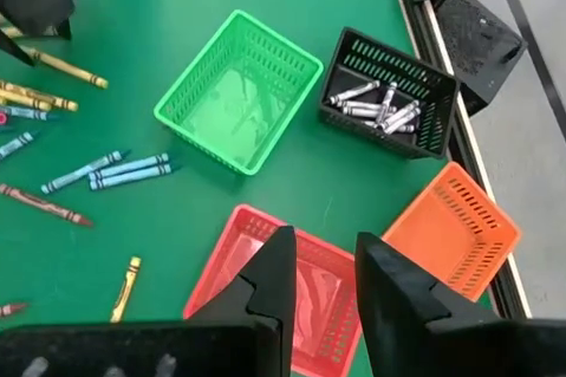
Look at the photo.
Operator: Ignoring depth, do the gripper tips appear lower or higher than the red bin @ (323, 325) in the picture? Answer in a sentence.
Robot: The gripper tips are higher in the picture.
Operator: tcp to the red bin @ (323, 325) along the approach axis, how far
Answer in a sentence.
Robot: Moving straight along its axis, the tool tip reaches the level of the red bin @ (323, 325) after 8 inches.
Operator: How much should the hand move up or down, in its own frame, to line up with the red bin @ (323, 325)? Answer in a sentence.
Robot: In the eye-in-hand camera, the up/down gap between the gripper's aim and the red bin @ (323, 325) is 8 inches down.
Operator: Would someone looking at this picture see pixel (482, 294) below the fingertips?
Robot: Yes.
